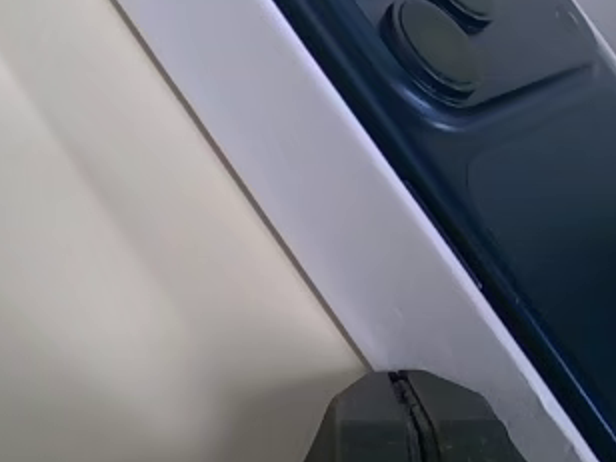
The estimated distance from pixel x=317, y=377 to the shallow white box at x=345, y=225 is 20mm.
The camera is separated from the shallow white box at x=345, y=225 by 101mm.
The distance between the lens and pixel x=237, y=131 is 109mm.
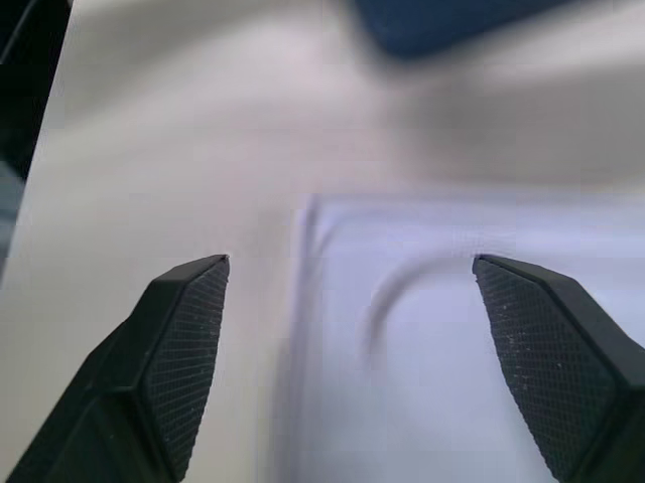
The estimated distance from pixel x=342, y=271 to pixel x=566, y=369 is 83mm.
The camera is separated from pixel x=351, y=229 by 152mm.
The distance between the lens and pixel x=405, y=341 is 126mm.
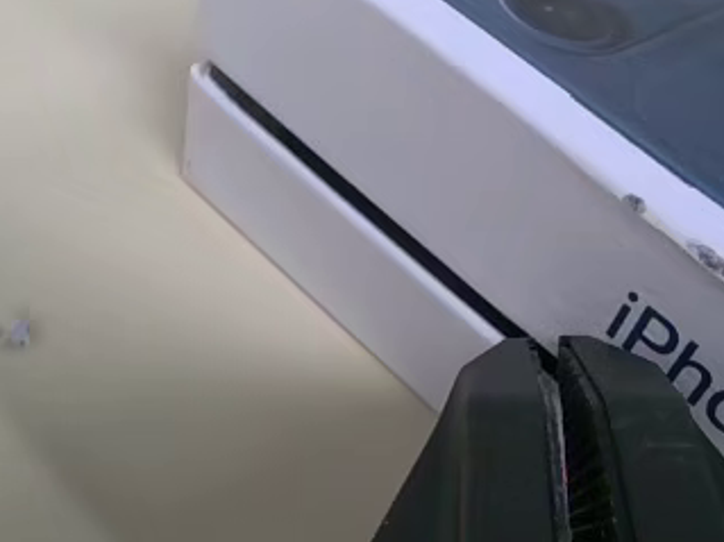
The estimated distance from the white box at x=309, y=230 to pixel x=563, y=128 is 46mm.
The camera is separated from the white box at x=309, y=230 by 132mm.
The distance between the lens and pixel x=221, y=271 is 137mm.
